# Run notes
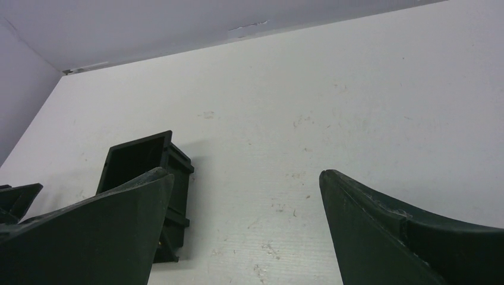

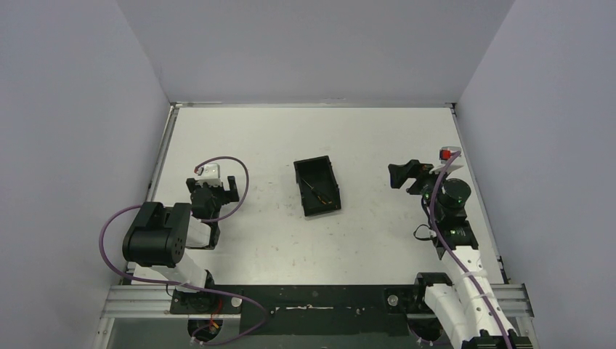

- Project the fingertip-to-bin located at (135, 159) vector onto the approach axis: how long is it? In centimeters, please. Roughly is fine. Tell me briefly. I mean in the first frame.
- Around 18 centimetres to go.
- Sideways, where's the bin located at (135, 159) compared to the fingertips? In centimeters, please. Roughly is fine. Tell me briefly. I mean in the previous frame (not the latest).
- For the bin located at (135, 159): 19 centimetres left.
